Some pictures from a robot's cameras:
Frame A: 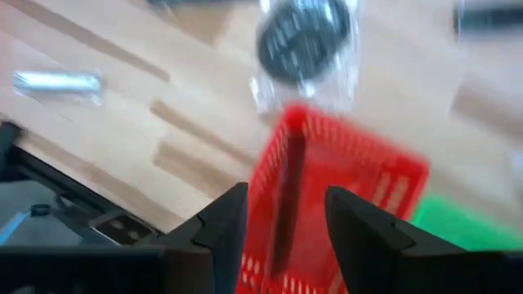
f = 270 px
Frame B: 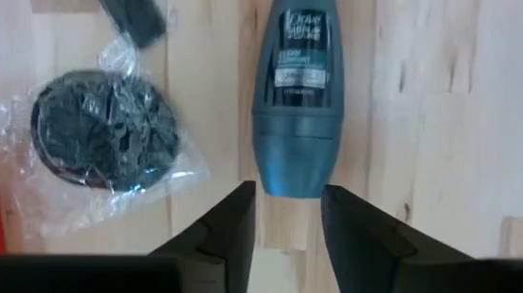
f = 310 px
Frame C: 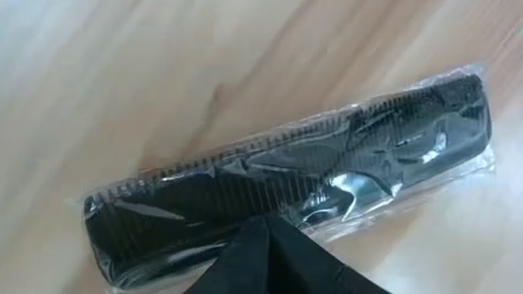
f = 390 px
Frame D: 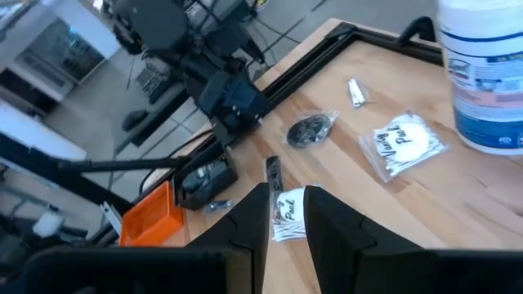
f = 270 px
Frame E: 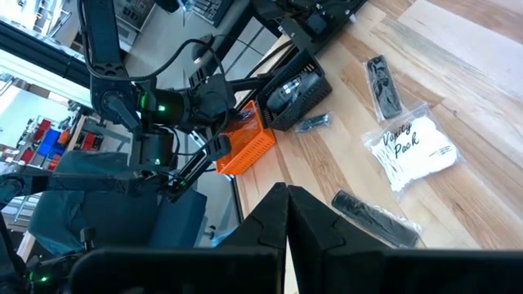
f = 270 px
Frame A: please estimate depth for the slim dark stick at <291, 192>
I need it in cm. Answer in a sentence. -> I'd say 25.0 centimeters.
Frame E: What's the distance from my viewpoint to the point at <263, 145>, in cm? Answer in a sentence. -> I'd say 55.7 centimeters.
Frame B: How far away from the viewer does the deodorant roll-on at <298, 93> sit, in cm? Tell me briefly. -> 14.0 centimeters from the camera.
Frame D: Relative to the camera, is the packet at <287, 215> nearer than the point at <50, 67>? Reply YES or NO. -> YES
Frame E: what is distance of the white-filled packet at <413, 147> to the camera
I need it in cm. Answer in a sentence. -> The depth is 33.1 centimeters.
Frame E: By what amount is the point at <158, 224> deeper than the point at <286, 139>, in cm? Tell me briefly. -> Roughly 104.4 centimeters.
